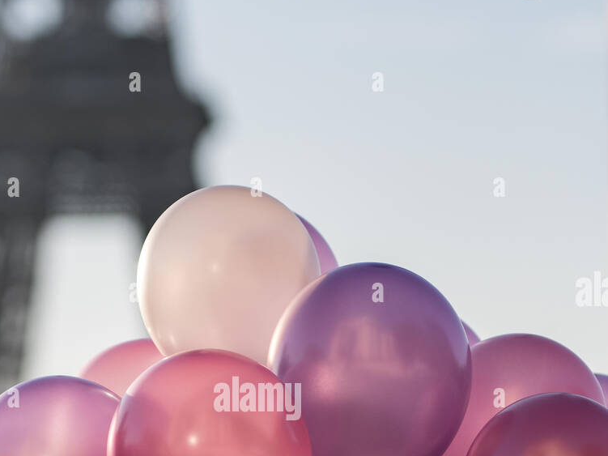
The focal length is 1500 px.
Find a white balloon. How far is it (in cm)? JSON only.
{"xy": [223, 270], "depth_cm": 183.2}
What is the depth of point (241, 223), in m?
1.858
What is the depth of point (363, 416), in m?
1.639
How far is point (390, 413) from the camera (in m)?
1.637
